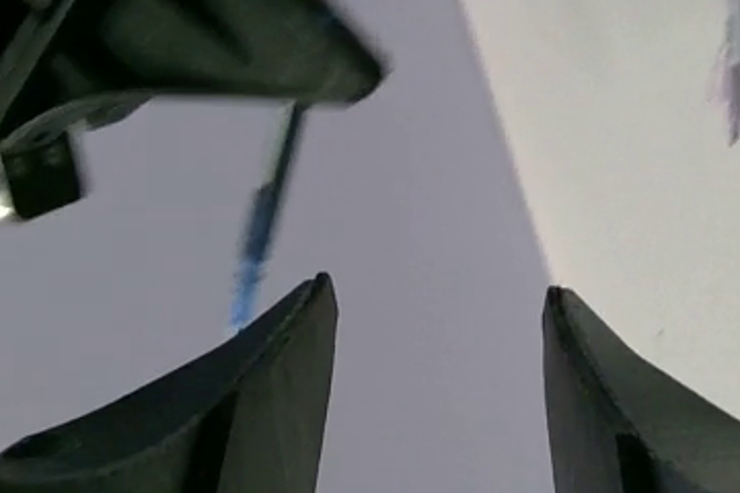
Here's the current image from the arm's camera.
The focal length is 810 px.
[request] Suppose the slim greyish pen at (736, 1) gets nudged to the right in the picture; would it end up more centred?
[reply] no
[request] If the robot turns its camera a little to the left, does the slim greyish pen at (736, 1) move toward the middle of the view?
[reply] no
